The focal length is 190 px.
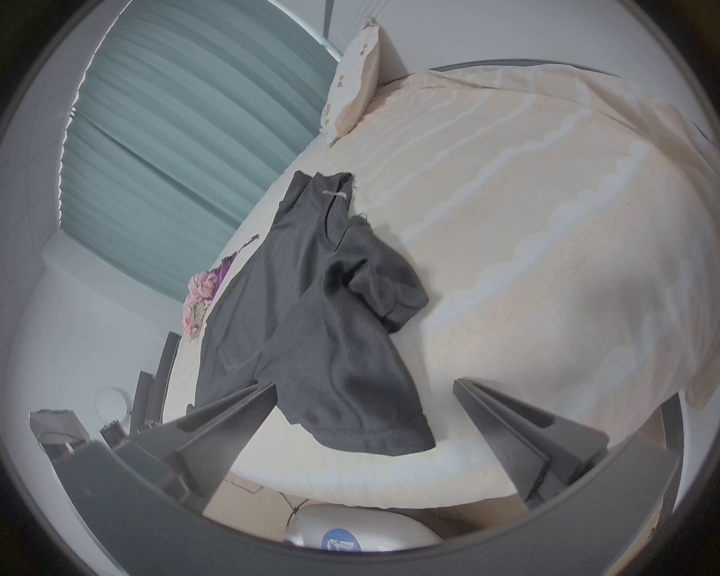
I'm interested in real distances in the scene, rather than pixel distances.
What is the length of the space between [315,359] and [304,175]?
39.5 cm

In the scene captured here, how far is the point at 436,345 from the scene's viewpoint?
0.10 metres

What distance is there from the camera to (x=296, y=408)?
0.411 feet

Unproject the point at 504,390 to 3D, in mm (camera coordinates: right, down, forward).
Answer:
(69, 49, 72)

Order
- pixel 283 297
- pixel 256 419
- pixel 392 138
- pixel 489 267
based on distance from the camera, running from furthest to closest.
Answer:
pixel 392 138 → pixel 283 297 → pixel 489 267 → pixel 256 419

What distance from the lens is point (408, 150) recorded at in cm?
22.8

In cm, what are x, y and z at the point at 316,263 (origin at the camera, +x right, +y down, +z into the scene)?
(-4.8, -2.9, 21.7)

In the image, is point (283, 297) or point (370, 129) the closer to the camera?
point (283, 297)

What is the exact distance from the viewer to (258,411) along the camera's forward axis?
73 millimetres

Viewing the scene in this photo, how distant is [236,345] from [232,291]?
23.8cm

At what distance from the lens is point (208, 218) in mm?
1478

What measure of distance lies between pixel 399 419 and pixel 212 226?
2.14 meters

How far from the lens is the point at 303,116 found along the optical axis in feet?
3.67

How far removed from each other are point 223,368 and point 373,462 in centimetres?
31.3

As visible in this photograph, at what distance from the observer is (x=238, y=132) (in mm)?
1065

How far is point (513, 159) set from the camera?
0.377 feet

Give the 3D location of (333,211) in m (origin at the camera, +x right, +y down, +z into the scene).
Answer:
(-0.036, -0.107, 0.259)

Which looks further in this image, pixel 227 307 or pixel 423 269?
pixel 227 307

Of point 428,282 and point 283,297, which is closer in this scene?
point 428,282

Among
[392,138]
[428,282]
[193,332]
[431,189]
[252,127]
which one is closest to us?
[428,282]

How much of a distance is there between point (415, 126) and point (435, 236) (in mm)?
255

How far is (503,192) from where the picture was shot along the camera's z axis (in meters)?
0.11

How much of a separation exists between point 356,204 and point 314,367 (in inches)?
7.86
